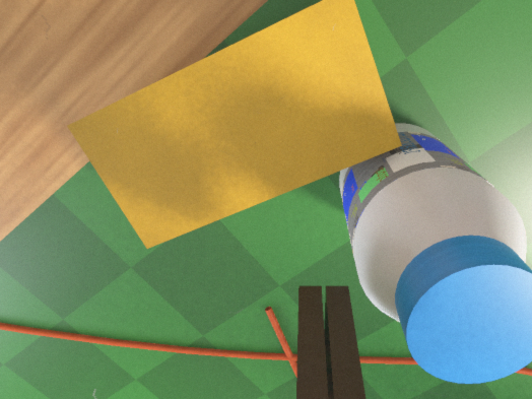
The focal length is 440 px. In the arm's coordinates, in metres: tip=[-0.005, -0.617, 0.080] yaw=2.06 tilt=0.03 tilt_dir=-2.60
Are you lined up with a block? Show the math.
Block: pixel (243, 124)
Going straight down, the gripper lands at: (315, 200)
Offset right in the image: about -0.022 m
Offset up in the image: about 0.039 m
Image right, in the arm's axes = (cos(yaw), sin(yaw)) = (cos(2.06), sin(2.06)) = (-0.470, 0.883)
Image up, in the arm's axes = (-sin(yaw), cos(yaw)) = (-0.883, -0.470)
Move = offset right * image right + offset up * image up = -0.022 * (-0.470, 0.883) + 0.039 * (-0.883, -0.470) = (-0.024, -0.038) m
Goal = tip + move = (-0.005, -0.617) + (-0.024, -0.038) = (-0.029, -0.655) m
Length of the move = sqrt((-0.024)^2 + (-0.038)^2) = 0.045 m
Lined up (within 0.02 m)? 0.045 >= 0.02, so no
